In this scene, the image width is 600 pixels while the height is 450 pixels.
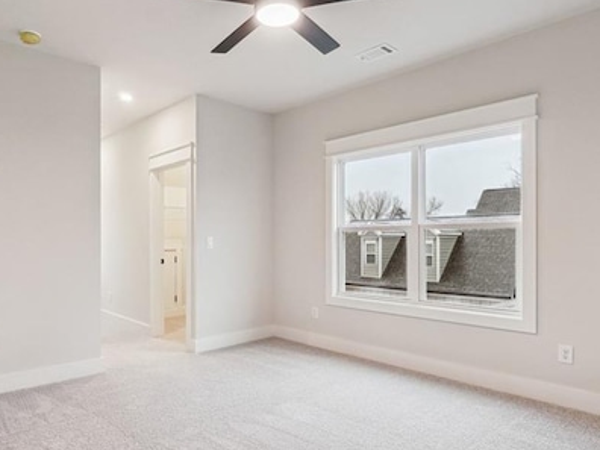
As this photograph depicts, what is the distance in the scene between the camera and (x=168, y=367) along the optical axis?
3916mm

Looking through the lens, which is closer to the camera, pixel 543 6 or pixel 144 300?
pixel 543 6

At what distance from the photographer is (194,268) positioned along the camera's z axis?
4.51 metres

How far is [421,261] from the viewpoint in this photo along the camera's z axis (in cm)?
403

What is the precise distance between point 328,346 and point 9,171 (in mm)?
3272

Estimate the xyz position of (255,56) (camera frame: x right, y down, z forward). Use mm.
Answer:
(-375, -1372, 3683)

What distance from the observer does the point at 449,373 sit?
3.71 metres

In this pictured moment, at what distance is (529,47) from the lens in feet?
11.0

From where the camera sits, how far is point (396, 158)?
4266mm

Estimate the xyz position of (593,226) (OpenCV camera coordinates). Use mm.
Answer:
(1901, 13, 3078)

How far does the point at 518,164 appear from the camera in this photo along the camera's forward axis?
3.52m

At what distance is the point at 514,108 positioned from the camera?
340 cm

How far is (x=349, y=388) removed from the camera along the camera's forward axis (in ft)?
11.2

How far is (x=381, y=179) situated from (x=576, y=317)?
6.45 feet

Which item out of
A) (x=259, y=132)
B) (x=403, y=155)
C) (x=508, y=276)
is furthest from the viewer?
(x=259, y=132)

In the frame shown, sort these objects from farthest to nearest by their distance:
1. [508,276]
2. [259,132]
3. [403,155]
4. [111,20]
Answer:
1. [259,132]
2. [403,155]
3. [508,276]
4. [111,20]

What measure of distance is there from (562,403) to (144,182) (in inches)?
180

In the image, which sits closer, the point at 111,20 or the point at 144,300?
the point at 111,20

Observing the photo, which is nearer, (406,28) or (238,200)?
(406,28)

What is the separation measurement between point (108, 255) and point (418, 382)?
172 inches

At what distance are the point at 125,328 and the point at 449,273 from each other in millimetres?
3935

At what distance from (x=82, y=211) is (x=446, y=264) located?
3104mm

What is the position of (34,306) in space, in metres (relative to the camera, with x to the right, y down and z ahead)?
(-2.08, 0.64, 3.37)
